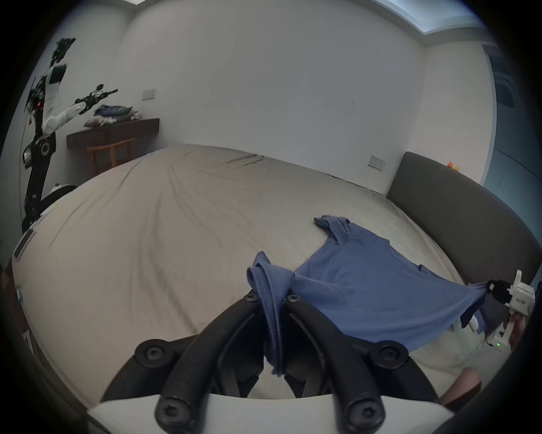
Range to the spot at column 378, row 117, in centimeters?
97 centimeters
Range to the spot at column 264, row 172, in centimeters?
88 centimeters
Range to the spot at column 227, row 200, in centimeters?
54 centimeters
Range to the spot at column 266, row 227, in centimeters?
46 centimeters
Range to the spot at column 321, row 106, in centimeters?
100 centimeters
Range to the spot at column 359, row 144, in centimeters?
112 centimeters
